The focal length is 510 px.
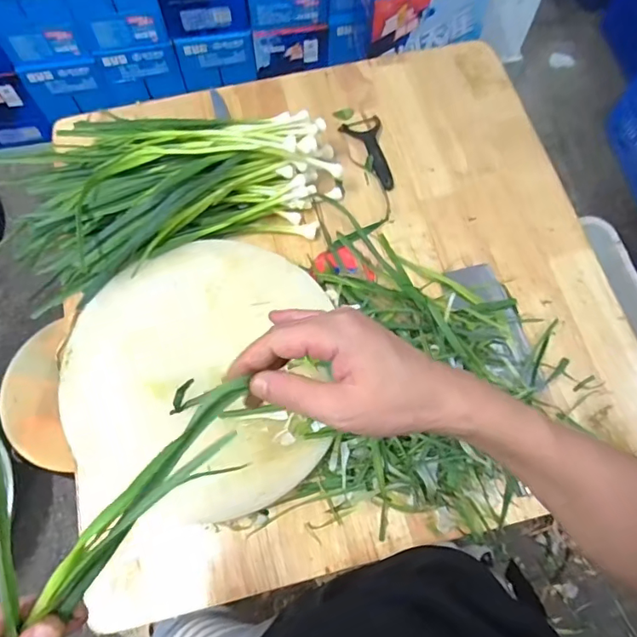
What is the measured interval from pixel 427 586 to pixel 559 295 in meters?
0.47

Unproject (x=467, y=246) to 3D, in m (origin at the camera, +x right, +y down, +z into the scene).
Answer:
(0.226, -0.109, 0.766)

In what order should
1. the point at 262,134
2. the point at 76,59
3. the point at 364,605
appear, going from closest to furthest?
the point at 364,605
the point at 262,134
the point at 76,59

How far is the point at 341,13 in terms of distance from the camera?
4.752 feet

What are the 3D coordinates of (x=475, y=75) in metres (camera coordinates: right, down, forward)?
(0.273, -0.422, 0.880)

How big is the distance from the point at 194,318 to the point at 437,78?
0.59 meters

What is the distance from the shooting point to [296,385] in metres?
0.31

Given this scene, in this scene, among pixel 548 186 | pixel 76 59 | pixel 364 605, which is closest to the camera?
pixel 364 605

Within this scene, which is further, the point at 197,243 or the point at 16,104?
the point at 16,104

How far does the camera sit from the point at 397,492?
2.105 ft

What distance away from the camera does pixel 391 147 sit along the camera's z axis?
822 mm

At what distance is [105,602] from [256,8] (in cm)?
143.3

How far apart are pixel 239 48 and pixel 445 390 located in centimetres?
148.3

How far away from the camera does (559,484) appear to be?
32.4cm

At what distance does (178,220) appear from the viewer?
70.4 cm

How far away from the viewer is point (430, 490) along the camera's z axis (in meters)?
0.62

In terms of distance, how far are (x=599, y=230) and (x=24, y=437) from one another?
1.37 metres

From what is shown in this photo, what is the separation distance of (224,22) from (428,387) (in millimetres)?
1448

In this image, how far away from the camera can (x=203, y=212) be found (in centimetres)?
72.3

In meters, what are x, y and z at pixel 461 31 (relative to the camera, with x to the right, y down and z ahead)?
(0.371, -0.743, 1.311)

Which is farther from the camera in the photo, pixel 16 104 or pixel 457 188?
pixel 16 104

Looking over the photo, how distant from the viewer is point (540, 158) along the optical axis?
813 millimetres

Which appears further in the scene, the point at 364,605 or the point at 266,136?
the point at 266,136
